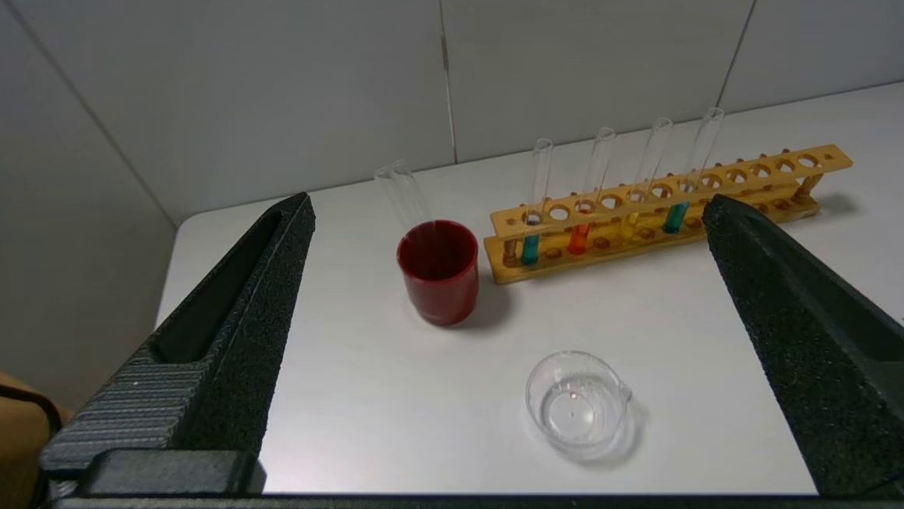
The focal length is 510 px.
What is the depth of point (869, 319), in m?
0.081
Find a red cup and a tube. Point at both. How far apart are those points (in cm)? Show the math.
Red cup: pixel (437, 247), depth ≈ 54.3 cm
Tube: pixel (586, 202), depth ≈ 52.4 cm
Difference in the image plane ≈ 16.3 cm
Depth difference = 54.3 - 52.4 = 1.9 cm
Straight-line distance = sqrt(difference in the image plane^2 + depth difference^2) = sqrt(16.3^2 + 1.9^2) = 16.4 cm
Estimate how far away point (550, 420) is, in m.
0.465
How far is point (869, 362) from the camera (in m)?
0.074
